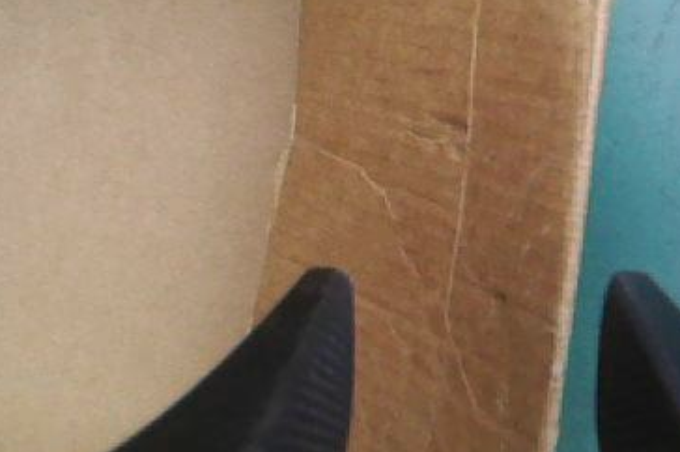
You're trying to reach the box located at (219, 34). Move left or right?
Hmm, left.
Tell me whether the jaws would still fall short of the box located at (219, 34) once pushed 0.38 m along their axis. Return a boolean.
false
